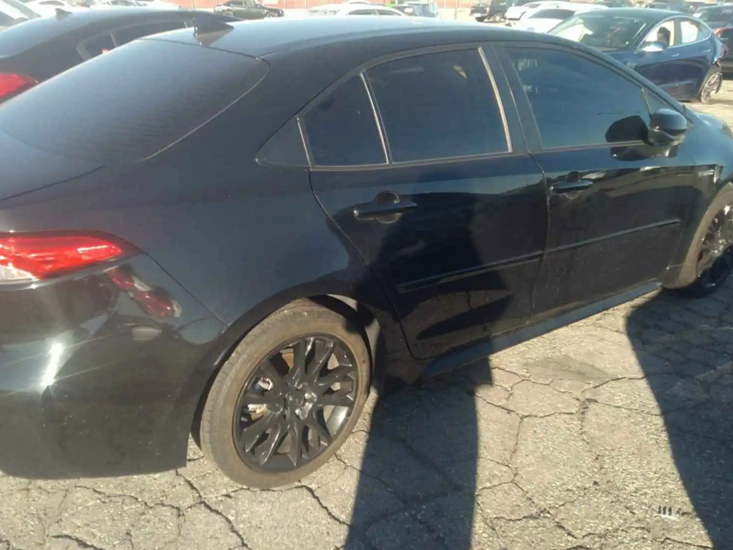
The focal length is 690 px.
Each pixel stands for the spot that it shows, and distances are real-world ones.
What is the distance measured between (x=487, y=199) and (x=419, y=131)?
1.29 ft

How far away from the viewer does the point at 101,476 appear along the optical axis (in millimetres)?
2161

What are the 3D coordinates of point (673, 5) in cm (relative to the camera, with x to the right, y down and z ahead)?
(1394, -1230, 3208)

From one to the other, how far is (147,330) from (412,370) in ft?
3.99

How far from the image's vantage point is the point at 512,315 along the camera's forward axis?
3142 millimetres

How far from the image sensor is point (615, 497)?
8.70 ft

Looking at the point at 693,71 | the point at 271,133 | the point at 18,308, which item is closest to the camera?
the point at 18,308

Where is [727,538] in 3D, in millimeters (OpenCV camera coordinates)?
(1253, 916, 2490)

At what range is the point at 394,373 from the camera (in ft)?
9.23

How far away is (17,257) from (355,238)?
3.56 ft

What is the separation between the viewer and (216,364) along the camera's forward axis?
216 cm

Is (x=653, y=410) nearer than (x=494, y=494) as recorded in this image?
No

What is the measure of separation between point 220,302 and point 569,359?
2.17 m

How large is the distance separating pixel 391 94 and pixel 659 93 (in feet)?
6.17

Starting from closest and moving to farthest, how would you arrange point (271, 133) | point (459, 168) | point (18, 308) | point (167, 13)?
point (18, 308) → point (271, 133) → point (459, 168) → point (167, 13)

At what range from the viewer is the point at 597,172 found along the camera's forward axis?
3.22 meters

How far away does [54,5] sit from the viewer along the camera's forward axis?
2258cm

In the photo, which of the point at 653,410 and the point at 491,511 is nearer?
the point at 491,511

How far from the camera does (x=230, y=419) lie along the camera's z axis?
7.52 ft

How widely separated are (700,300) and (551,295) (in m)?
1.64

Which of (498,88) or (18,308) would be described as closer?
(18,308)

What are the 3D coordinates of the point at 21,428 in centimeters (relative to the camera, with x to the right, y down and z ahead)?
(-101, 45, 196)

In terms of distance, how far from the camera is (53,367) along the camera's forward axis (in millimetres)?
1907
